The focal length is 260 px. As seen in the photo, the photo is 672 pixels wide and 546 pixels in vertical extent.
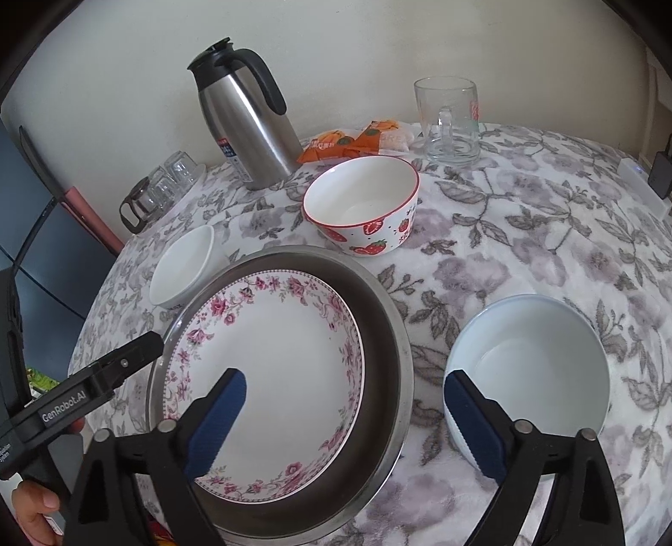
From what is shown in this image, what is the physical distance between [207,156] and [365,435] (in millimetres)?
773

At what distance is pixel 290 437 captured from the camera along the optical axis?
0.491ft

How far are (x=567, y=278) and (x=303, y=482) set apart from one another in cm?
26.6

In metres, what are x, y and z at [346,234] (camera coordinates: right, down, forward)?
(0.009, -0.032, 0.220)

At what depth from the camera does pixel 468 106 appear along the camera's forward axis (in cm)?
23.9

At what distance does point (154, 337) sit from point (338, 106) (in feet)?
1.69

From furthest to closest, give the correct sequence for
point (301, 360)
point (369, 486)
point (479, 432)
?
point (301, 360)
point (369, 486)
point (479, 432)

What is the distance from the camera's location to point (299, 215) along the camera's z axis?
1.104 feet

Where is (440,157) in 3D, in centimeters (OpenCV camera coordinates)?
(13.8, -15.9, 31.0)

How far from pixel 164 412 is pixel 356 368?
169mm

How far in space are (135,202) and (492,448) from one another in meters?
0.79

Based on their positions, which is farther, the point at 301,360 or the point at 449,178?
the point at 449,178

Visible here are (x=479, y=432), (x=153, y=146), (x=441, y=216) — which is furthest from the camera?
(x=153, y=146)

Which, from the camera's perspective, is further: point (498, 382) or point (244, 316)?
point (244, 316)

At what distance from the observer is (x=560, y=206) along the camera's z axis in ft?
0.71

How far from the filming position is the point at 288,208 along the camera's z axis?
345 millimetres

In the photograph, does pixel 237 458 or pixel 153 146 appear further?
pixel 153 146

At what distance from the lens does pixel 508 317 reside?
0.14 meters

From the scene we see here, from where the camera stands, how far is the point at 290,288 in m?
0.21

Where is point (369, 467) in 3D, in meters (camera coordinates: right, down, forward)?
(0.016, 0.097, 0.105)

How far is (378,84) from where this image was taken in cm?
40.2

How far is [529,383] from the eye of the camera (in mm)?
136

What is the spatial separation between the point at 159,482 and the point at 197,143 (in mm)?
785
